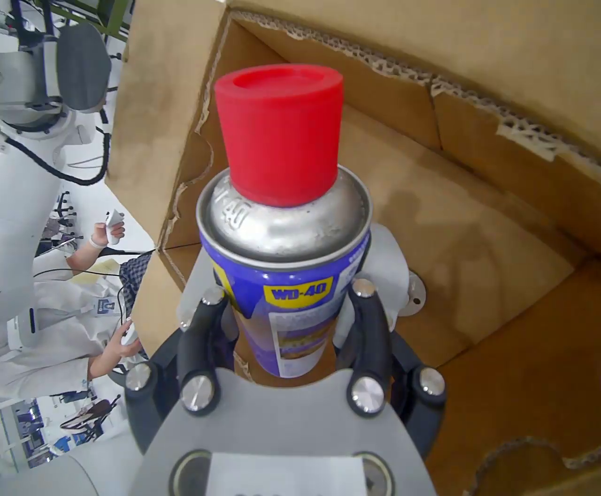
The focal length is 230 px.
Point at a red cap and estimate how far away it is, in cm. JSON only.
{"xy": [278, 135], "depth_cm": 5.5}
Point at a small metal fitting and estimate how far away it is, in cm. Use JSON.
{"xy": [416, 294], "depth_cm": 22.7}
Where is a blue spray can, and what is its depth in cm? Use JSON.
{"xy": [291, 264], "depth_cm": 6.6}
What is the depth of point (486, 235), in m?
0.19
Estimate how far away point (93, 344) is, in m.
0.73
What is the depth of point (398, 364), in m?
0.07
